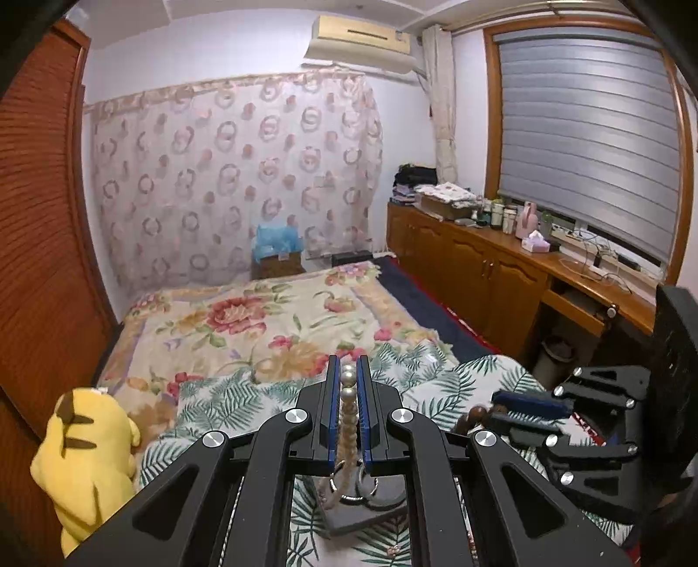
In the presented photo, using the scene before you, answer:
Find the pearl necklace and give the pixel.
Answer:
(347, 408)

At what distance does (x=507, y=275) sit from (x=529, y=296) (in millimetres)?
178

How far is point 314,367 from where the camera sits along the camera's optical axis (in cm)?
83.2

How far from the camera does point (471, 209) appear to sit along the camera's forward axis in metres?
1.639

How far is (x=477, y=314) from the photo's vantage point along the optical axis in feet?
5.087

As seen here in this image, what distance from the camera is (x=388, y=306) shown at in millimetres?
1186

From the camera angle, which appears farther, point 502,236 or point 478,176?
point 478,176

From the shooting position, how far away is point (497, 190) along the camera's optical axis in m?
1.669

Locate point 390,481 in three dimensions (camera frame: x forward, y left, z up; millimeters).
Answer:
(261, -49, -218)

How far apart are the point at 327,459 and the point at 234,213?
202.3 centimetres

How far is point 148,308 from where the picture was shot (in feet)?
3.365

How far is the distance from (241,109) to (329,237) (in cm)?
124.8

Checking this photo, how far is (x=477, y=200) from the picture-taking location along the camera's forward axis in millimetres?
1630

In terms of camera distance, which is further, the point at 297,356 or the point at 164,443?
the point at 297,356

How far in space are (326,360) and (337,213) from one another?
4.904 ft

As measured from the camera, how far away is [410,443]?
6.9 centimetres

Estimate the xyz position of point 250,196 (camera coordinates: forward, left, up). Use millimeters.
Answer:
(1783, 726, 737)
